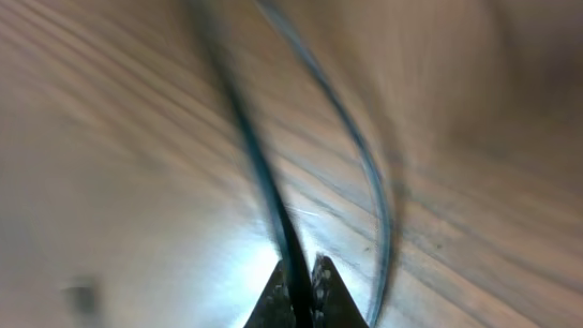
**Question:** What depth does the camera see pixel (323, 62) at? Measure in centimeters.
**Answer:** 18.9 cm.

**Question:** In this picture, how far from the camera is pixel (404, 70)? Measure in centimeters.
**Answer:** 17.5 cm.

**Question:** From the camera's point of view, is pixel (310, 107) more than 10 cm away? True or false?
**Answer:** True.

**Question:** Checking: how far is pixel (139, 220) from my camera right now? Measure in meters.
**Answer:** 0.238 m.

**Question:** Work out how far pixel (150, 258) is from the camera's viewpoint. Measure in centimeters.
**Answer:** 23.6 cm.

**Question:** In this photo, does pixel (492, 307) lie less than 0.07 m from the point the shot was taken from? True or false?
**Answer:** False.

